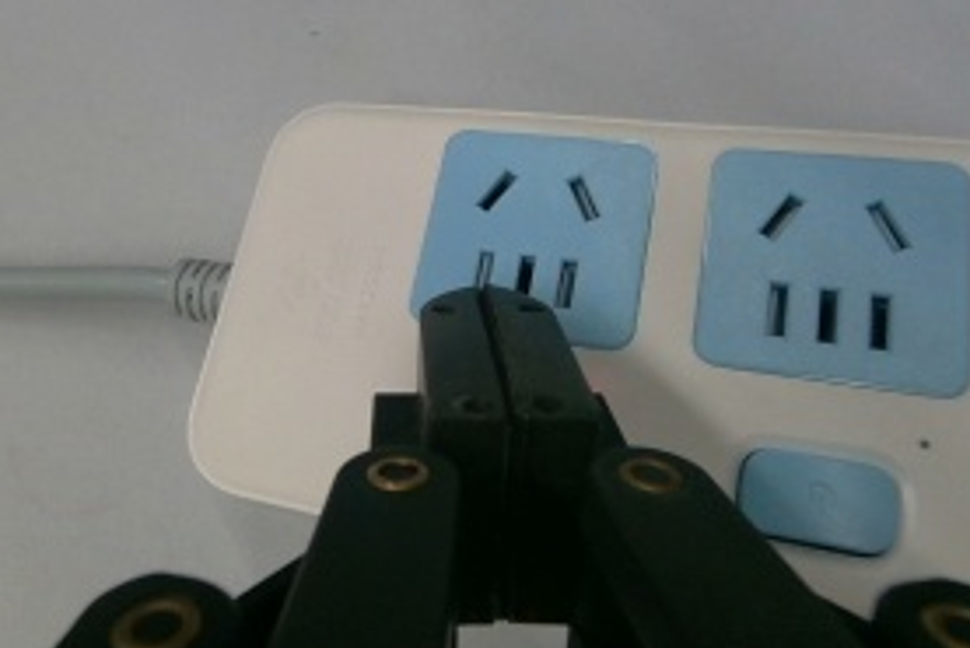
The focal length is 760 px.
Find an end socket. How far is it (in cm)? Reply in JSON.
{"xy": [530, 232], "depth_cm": 11.8}
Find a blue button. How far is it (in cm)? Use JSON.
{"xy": [821, 502], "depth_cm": 9.6}
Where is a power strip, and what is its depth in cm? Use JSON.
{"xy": [337, 278], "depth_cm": 12.3}
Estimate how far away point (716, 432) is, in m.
0.102
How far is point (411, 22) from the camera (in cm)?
17.4
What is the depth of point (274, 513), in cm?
14.2
